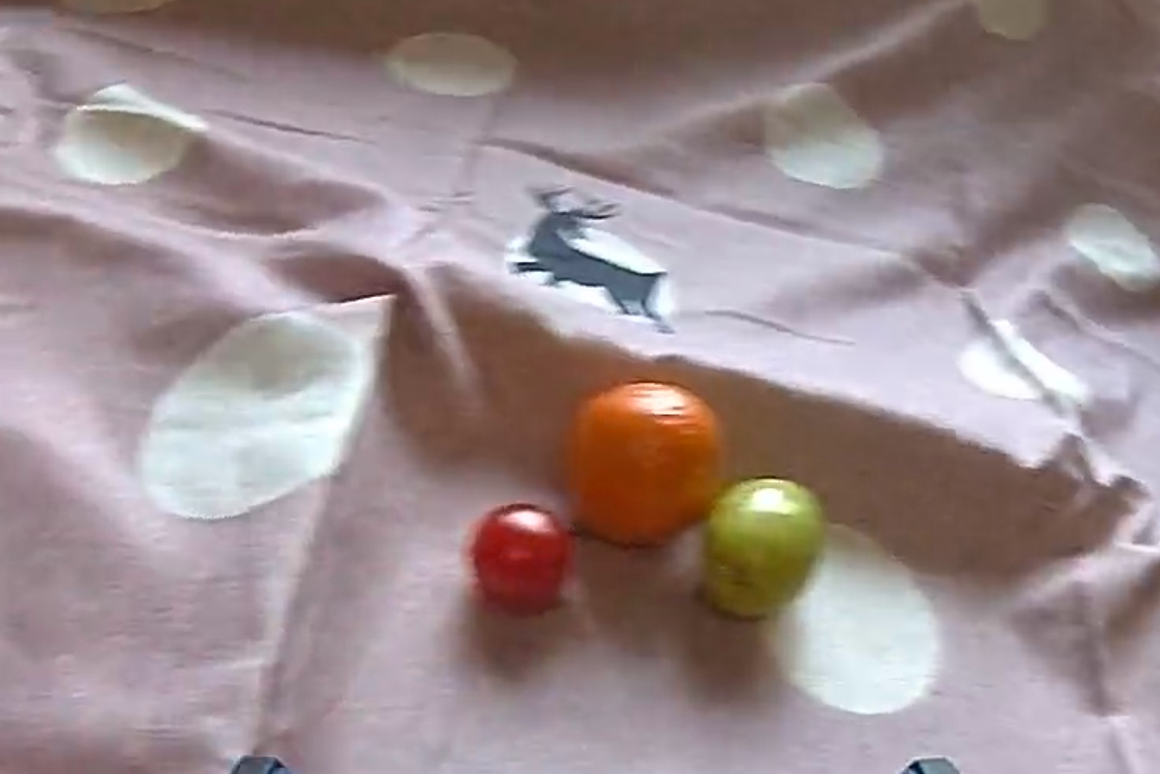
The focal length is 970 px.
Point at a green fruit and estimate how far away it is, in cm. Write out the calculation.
Pixel: (765, 523)
Edge pixels: (761, 618), (767, 478)
Apparent span = √((767 − 761)² + (618 − 478)²) = 140 px
Physical span ≈ 3.8 cm
Distance = focal length × physical span / apparent span = 970 × 3.8 / 140 = 26.3 cm
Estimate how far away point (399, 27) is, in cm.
45.2
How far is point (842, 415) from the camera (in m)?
0.299
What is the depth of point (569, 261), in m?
0.360
